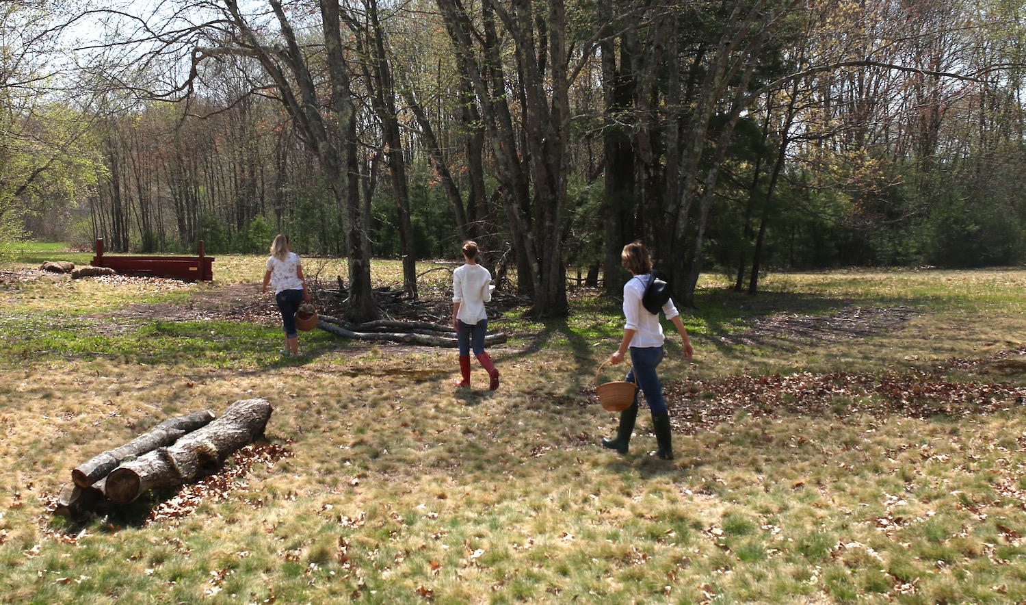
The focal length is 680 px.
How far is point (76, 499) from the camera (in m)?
5.05
